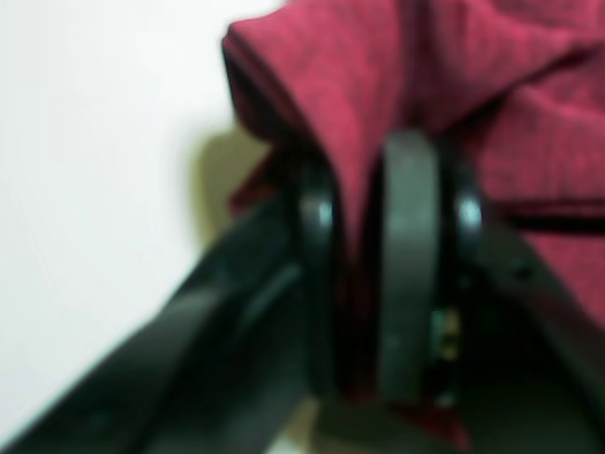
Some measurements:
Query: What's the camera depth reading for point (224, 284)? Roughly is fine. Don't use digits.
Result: Eight centimetres
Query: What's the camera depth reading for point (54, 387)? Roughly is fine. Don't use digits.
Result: Thirteen centimetres
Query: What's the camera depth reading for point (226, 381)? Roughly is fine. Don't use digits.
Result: Eight centimetres
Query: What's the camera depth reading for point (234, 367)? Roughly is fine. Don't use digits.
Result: Eight centimetres
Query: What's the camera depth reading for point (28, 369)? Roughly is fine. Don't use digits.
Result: Thirteen centimetres
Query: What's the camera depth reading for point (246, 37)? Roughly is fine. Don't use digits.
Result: Ten centimetres
